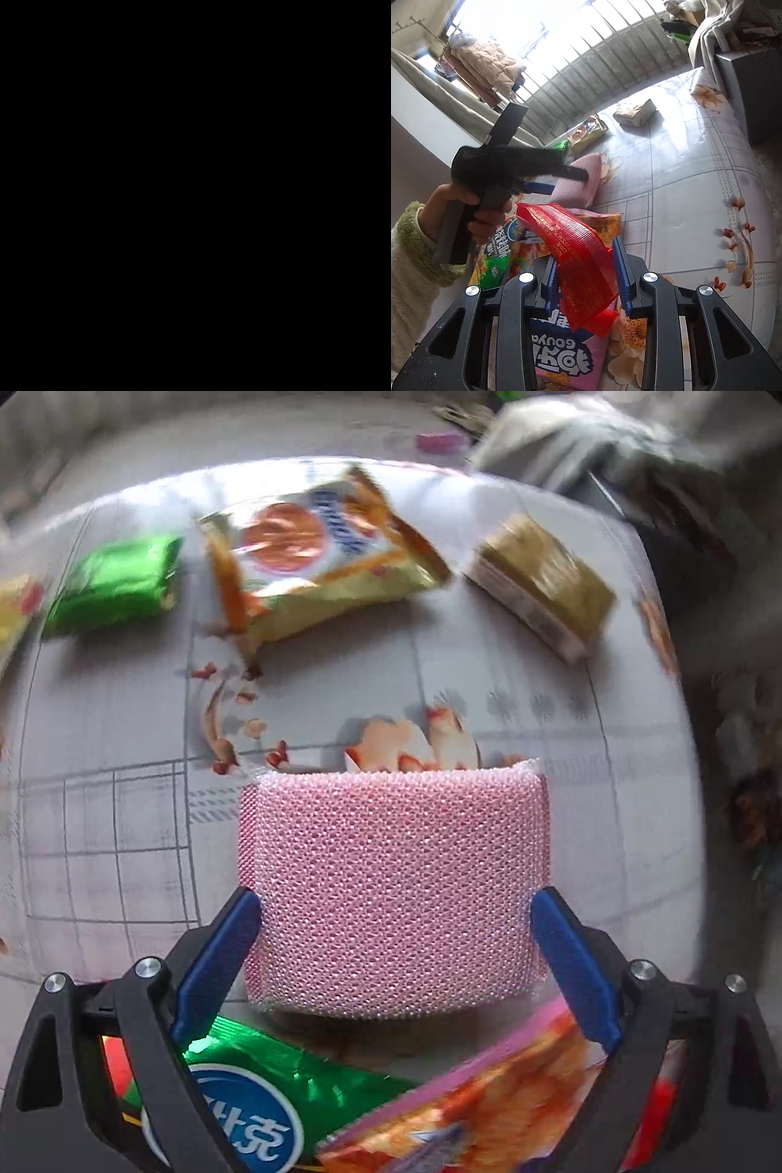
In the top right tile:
### Judge whether the spot at (727, 79) lies more than 19 centimetres away from the camera. Reply YES or NO.
YES

### Judge whether the sponge at (579, 192) lies more than 10 centimetres away from the camera. Reply YES or NO.
YES

### Judge whether the pink bag at (565, 355) lies more than 6 centimetres away from the camera. Reply YES or NO.
YES

